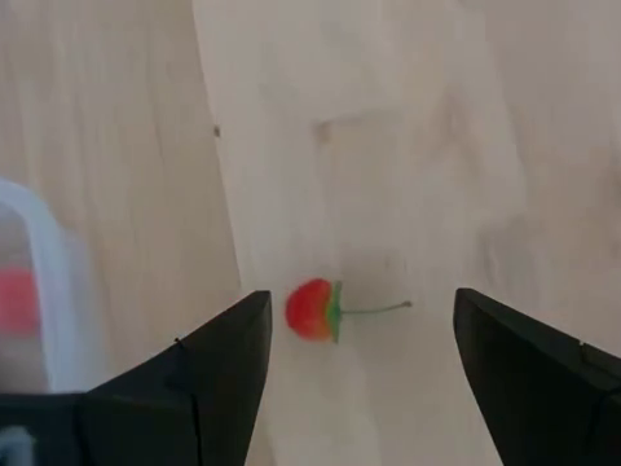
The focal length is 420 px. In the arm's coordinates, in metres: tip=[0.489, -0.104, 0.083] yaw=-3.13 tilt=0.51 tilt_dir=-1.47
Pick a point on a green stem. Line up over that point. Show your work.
Green stem: pixel (406, 303)
Going straight down, the gripper lands at: (353, 302)
Offset right in the image ~ 0.025 m
Offset up in the image ~ 0.000 m
Image right, in the arm's axes = (cos(yaw), sin(yaw)) = (cos(-3.13), sin(-3.13)) = (-1.000, -0.012)
Image up, in the arm's axes = (-sin(yaw), cos(yaw)) = (0.012, -1.000)
Move = offset right * image right + offset up * image up = 0.025 * (-1.000, -0.012) + 0.000 * (0.012, -1.000) = (-0.025, 0.000) m
New position = tip + move = (0.489, -0.104) + (-0.025, 0.000) = (0.464, -0.104) m
Length of the move = sqrt((-0.025)**2 + 0.000**2) = 0.025 m
Lined up to begin with (within 0.02 m)? 0.025 >= 0.02, so no
